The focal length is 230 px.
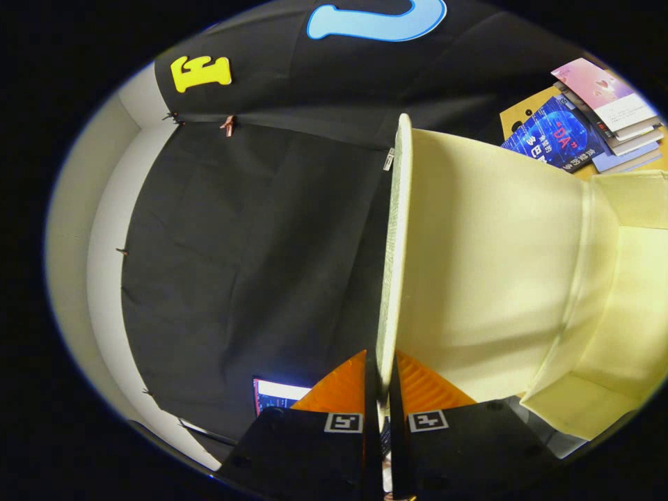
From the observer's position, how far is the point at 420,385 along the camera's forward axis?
0.286 feet

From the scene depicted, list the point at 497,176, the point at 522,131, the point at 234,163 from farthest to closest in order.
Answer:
the point at 234,163
the point at 522,131
the point at 497,176

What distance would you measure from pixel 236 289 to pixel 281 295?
0.560 ft

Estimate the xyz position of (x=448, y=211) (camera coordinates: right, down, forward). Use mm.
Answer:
(77, -32, 140)

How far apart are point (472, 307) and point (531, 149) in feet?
1.44

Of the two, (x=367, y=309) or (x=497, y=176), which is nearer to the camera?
(x=497, y=176)

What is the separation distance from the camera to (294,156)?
802mm

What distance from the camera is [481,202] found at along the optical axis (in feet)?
0.45

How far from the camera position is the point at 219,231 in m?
0.78

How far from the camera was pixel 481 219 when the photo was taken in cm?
13.7

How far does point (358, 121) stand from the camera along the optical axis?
0.72 meters

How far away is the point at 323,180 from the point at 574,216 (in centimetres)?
76.4

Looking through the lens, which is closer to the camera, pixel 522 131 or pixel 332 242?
pixel 522 131

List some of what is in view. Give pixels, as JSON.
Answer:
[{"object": "pale yellow lid", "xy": [394, 257]}, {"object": "storage box", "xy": [625, 292]}]

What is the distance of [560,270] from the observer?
0.13m

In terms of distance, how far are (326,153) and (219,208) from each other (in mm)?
469

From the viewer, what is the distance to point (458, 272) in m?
0.14

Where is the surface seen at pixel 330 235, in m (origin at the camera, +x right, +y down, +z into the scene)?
(-0.014, -0.058, 0.778)
